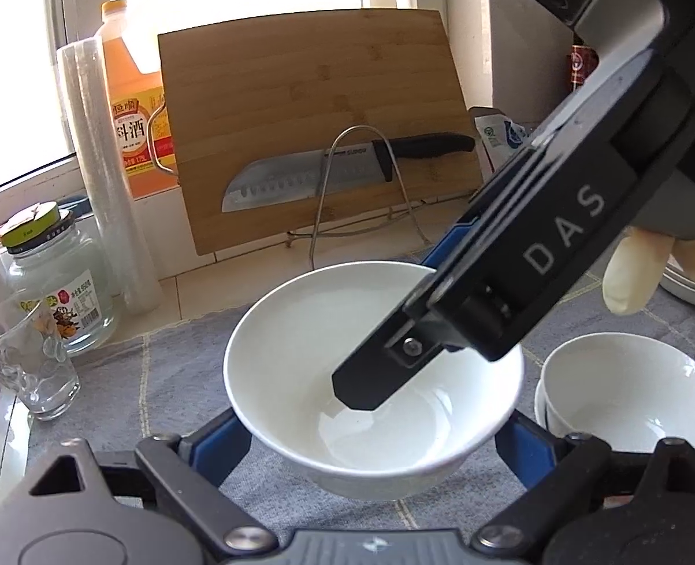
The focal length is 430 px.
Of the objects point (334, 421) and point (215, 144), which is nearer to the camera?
point (334, 421)

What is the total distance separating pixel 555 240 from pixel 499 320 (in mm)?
21

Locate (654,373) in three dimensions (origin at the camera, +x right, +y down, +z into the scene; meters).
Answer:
(0.199, 0.057, 0.221)

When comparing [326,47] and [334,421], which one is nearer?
[334,421]

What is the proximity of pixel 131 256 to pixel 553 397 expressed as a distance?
42.1cm

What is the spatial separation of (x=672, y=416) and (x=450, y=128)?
41.9 centimetres

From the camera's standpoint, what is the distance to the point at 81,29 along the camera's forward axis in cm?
44.9

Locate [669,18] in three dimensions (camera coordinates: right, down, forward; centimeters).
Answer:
(8.5, -7.4, 7.4)

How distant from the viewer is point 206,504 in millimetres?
70

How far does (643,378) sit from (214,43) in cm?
50.8

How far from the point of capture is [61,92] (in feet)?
1.593

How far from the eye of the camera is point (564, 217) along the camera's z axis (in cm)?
7.8

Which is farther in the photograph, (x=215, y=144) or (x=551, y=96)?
(x=551, y=96)

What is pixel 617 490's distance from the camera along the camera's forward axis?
0.079 m

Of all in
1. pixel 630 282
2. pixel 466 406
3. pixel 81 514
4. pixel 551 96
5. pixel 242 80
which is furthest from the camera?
pixel 551 96

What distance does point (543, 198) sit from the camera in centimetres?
7.9

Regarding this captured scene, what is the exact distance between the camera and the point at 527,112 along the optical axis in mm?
626

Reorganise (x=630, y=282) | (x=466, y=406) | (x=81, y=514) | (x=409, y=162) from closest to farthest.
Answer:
(x=81, y=514) < (x=630, y=282) < (x=466, y=406) < (x=409, y=162)

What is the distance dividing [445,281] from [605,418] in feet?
0.710

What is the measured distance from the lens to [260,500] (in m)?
0.237

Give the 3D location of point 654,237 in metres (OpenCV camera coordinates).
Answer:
(0.106, -0.017, 0.120)

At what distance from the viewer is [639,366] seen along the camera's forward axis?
229 mm

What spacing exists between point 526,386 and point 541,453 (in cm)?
21.7
